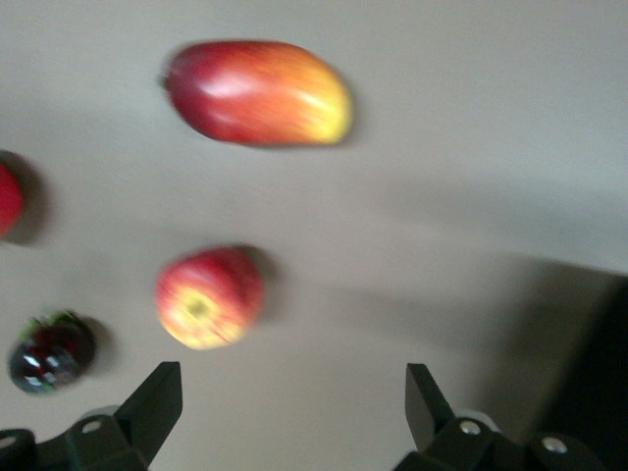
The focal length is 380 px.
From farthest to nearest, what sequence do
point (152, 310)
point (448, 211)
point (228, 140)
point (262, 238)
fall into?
point (152, 310) > point (262, 238) > point (448, 211) > point (228, 140)

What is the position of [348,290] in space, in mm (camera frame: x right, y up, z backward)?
(25, -41, -302)

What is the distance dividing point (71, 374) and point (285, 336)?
6.96 inches

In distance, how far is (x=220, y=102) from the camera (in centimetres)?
22.8

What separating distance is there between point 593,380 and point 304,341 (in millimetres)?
227

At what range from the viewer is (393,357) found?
31.0 cm

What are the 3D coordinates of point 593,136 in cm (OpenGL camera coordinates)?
(18.7, 7.0, -25.5)

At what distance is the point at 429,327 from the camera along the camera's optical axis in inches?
11.81

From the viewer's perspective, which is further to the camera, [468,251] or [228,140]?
[468,251]

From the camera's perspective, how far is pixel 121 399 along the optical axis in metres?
0.36

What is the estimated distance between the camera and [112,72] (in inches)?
11.27

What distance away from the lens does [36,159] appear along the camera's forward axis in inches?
12.22

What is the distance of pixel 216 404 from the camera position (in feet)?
1.12

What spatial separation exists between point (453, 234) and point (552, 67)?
0.416 feet

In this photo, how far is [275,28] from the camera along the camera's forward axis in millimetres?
265

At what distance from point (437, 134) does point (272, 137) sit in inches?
4.57

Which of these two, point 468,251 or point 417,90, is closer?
point 417,90

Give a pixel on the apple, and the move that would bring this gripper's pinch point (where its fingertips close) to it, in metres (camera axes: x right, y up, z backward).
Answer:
(208, 297), offset (-0.061, 0.024, -0.086)
